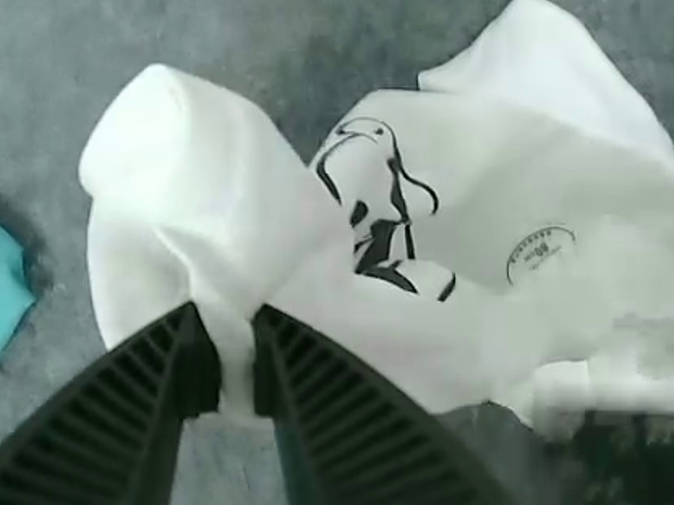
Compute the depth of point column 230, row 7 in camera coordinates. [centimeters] 35.5 centimeters
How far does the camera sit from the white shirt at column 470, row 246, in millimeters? 287 millimeters
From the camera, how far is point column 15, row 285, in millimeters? 310 millimeters
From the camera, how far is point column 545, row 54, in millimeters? 305 millimeters
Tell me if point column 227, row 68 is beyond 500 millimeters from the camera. No
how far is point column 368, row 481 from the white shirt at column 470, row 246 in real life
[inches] 8.0 inches
